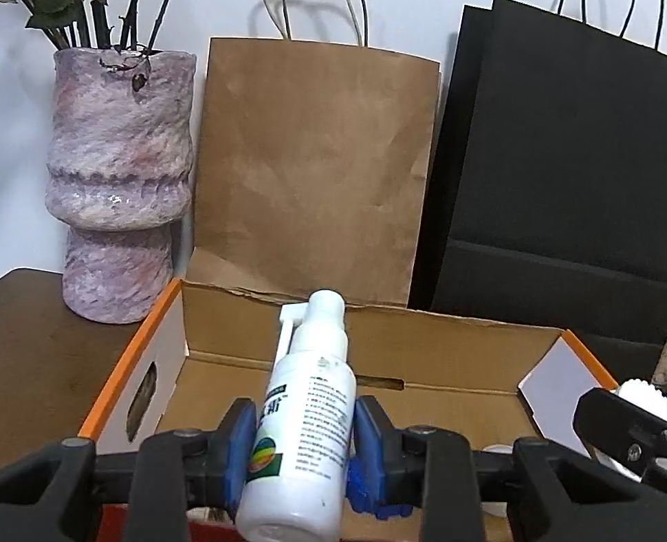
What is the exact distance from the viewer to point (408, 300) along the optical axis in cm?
48.1

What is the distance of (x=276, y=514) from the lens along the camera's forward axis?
0.113 m

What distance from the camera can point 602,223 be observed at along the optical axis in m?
0.397

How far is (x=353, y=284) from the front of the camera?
17.81 inches

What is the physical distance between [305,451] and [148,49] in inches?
13.36

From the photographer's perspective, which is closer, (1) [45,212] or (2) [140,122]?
(2) [140,122]

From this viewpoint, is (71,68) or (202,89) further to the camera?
(202,89)

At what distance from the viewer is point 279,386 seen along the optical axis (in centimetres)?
14.8

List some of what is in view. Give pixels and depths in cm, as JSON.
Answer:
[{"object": "open cardboard box", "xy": [377, 360], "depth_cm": 41.7}]

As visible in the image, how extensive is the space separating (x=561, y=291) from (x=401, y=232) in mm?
151

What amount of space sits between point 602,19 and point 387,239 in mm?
335

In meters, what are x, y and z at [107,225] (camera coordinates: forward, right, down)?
(0.386, -0.182, -0.038)

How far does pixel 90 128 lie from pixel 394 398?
324mm

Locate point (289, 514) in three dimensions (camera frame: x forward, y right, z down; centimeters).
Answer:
(11.3, -1.0, 5.8)

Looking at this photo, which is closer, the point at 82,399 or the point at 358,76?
the point at 82,399

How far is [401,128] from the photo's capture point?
42.6 centimetres

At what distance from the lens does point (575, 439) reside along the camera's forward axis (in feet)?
1.111

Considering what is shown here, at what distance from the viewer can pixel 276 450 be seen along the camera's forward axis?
0.411ft
